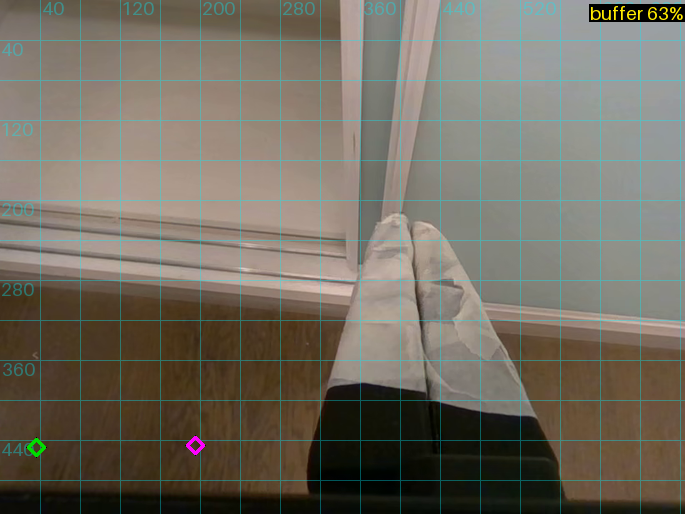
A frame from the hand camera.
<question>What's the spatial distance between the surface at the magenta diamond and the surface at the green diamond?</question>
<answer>21.4 cm.</answer>
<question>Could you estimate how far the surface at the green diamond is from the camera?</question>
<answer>64.0 cm.</answer>
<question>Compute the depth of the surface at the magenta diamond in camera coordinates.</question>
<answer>63.9 cm.</answer>
